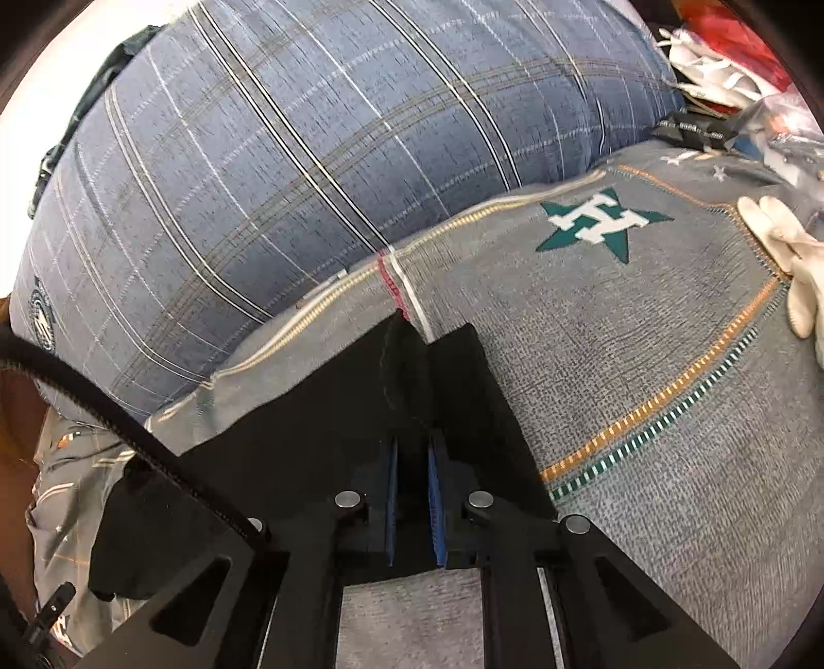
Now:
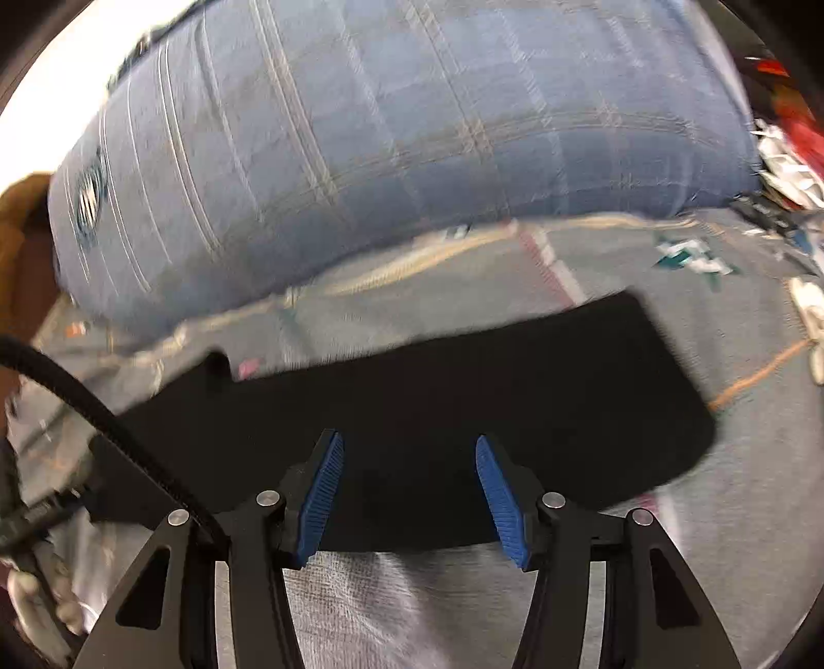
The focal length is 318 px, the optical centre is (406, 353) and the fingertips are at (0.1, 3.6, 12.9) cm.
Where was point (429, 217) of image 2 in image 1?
[307, 268]
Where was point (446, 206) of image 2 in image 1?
[317, 252]
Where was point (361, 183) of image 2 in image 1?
[236, 256]
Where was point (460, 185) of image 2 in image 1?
[322, 228]
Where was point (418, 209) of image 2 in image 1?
[294, 263]
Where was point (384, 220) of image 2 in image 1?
[269, 283]
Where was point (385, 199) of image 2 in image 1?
[262, 263]
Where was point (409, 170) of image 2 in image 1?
[270, 230]
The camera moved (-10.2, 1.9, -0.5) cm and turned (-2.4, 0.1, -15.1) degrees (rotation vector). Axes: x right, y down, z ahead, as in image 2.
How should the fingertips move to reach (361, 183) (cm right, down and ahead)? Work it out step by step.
In image 1: (236, 256)
Lens distortion: too large to triangulate
Depth by eye ~ 28.7 cm
Right of the camera ~ -4.5 cm
Down from the camera ~ -17.2 cm
Offset = (right, down, depth) - fingertips = (-4.5, -17.2, 28.7) - (0.1, 3.6, 12.9) = (-4.6, -20.8, 15.8) cm
Between the fingers? no
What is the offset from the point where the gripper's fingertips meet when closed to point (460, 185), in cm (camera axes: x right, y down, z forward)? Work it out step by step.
In image 1: (322, 228)
Lens distortion: too large to triangulate
Depth by eye ~ 28.6 cm
Right of the camera ~ 5.5 cm
Down from the camera ~ -17.0 cm
Offset = (right, down, depth) - fingertips = (5.5, -17.0, 28.6) - (0.1, 3.6, 12.9) = (5.4, -20.6, 15.7) cm
Between the fingers? no
